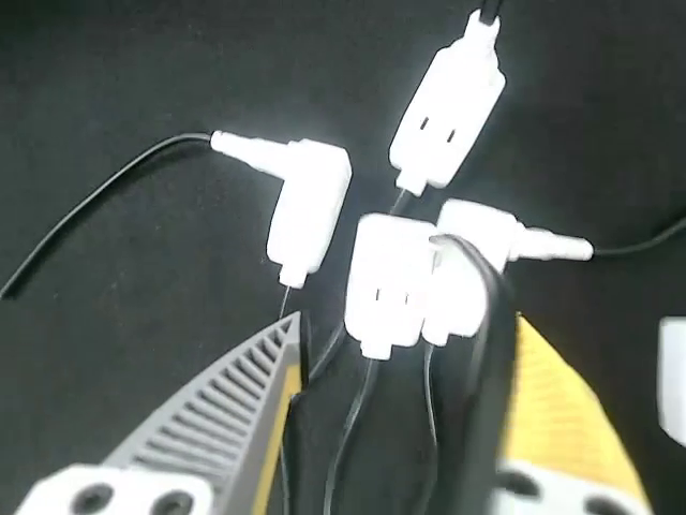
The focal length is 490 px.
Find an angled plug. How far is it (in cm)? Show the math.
Position in the image: (463, 83)
Opposite edges: (418, 87), (484, 122)
Size in pixels = √((484 - 418)² + (122 - 87)²) = 75 px
Actual size ≈ 2.9 cm
Depth = focal length × actual size / size in pixels = 490 × 2.9 / 75 = 18.9 cm
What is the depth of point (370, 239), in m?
0.183
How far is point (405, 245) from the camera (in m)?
0.179
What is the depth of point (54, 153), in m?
0.215
